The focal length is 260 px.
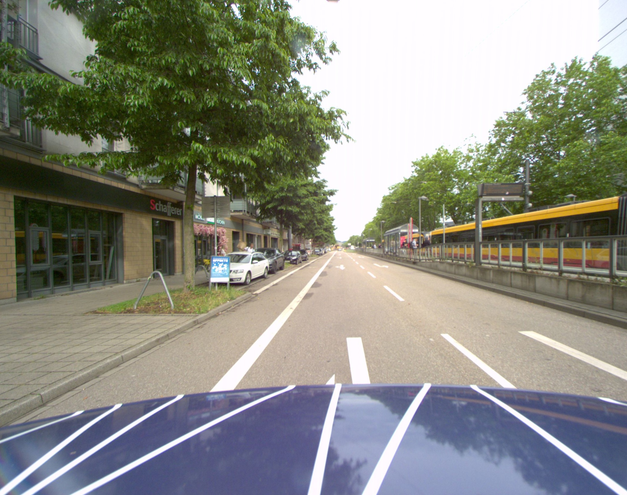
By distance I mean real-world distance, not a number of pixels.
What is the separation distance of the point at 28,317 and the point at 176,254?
8423mm

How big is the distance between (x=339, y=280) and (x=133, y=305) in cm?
832

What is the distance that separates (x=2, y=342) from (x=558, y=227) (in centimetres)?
2292

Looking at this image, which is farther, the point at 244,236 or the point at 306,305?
the point at 244,236

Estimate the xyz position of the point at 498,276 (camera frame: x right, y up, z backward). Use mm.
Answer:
(6130, -947, -8106)

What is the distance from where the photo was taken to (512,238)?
752 inches

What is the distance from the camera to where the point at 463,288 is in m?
9.24

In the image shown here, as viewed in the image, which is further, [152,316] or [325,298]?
[325,298]

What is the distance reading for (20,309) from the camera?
26.0ft

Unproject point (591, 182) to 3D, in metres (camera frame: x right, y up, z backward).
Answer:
(26.88, 6.28, -22.91)

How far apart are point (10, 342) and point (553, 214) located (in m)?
19.7

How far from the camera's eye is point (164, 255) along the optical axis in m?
15.0

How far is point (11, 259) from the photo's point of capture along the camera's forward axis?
8.05m

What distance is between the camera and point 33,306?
27.1ft

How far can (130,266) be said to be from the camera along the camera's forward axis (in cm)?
1215

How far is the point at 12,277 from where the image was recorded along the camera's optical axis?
8071 millimetres

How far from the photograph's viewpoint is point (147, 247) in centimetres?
1310

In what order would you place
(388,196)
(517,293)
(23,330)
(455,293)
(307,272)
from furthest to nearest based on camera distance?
(388,196) → (307,272) → (455,293) → (517,293) → (23,330)

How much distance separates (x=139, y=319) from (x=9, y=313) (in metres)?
3.64

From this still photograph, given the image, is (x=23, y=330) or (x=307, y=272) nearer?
(x=23, y=330)

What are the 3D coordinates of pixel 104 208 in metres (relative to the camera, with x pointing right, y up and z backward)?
(-7.81, 1.47, -10.86)

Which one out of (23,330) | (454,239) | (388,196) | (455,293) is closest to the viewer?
(23,330)

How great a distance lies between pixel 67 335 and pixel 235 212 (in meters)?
17.2
